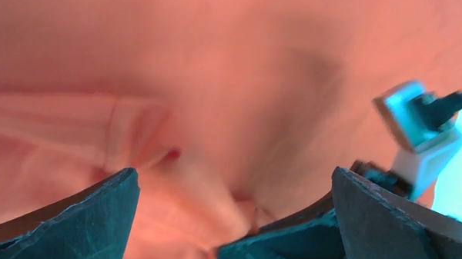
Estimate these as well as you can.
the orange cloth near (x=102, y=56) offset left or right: 2.9 inches to the left.
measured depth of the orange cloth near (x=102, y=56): 7.1 inches.
